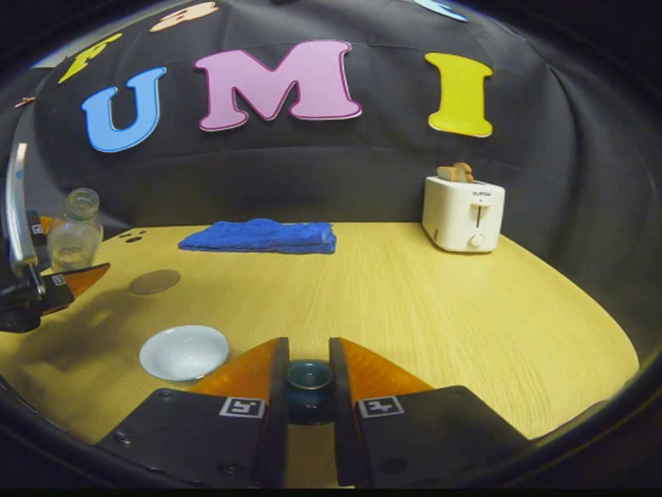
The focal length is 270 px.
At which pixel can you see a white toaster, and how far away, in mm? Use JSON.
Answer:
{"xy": [463, 214], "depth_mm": 469}

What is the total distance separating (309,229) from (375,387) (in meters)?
0.507

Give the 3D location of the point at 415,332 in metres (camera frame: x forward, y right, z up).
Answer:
(0.287, 0.105, -0.115)

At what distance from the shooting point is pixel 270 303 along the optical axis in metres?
0.353

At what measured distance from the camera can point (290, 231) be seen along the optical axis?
1.894 ft

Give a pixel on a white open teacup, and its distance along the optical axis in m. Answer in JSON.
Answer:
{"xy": [184, 352], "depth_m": 0.220}

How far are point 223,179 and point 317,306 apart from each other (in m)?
0.474

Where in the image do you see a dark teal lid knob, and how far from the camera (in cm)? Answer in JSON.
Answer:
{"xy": [310, 373], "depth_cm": 10.9}

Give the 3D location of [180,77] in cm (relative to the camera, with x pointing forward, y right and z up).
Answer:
(45.5, -38.9, 52.6)

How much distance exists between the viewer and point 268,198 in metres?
0.652

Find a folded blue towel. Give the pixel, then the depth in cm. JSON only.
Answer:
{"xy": [260, 236], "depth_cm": 55.8}

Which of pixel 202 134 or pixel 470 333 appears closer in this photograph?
pixel 470 333

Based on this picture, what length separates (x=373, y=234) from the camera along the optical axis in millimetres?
634

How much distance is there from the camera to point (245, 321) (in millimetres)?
310

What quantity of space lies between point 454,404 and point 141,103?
2.800 ft

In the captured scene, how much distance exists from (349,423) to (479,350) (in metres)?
0.254

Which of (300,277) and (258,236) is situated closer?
(300,277)

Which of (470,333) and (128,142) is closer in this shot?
(470,333)

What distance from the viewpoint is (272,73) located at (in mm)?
485

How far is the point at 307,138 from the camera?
56.9 cm

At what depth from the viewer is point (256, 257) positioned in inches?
20.08

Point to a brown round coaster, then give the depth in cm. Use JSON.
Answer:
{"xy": [154, 281], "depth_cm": 39.6}
